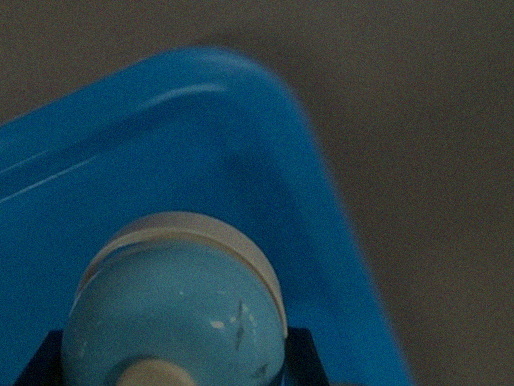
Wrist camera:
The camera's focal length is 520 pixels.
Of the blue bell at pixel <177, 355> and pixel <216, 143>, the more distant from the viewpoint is pixel <216, 143>.
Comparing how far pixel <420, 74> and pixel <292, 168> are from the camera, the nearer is pixel <292, 168>.
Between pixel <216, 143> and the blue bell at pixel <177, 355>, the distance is 0.089 metres.
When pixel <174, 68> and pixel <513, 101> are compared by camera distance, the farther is pixel <513, 101>.
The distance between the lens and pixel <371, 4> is 0.189 metres.
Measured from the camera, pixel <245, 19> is 0.185 metres away.
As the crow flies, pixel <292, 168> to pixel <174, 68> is 0.049 metres.
